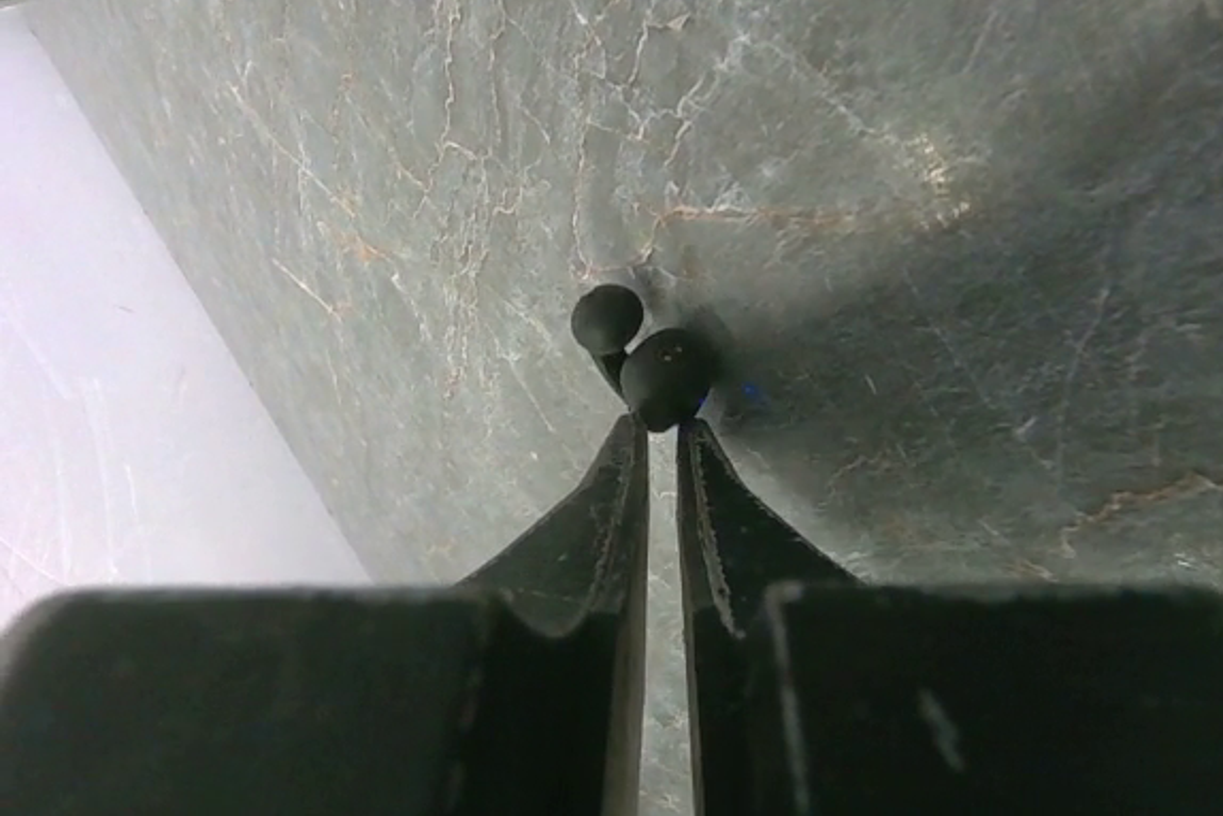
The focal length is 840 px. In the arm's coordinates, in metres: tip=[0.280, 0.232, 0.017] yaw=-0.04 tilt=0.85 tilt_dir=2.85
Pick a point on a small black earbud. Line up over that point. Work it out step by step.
Small black earbud: pixel (670, 371)
Going straight down, the gripper lands at: (697, 411)
Offset right in the picture ~ 0.001 m
Offset up in the picture ~ 0.016 m
Picture right, in the arm's axes = (cos(yaw), sin(yaw)) = (cos(-0.04), sin(-0.04)) = (0.999, -0.040)
Picture up, in the arm's axes = (-sin(yaw), cos(yaw)) = (0.040, 0.999)
Move = offset right * picture right + offset up * picture up = 0.001 * (0.999, -0.040) + 0.016 * (0.040, 0.999) = (0.002, 0.016) m
Goal = tip + move = (0.280, 0.232) + (0.002, 0.016) = (0.282, 0.248) m
Distance to move = sqrt(0.002**2 + 0.016**2) = 0.016 m
Lined up before the move (within 0.02 m)? 0.016 < 0.02, so yes
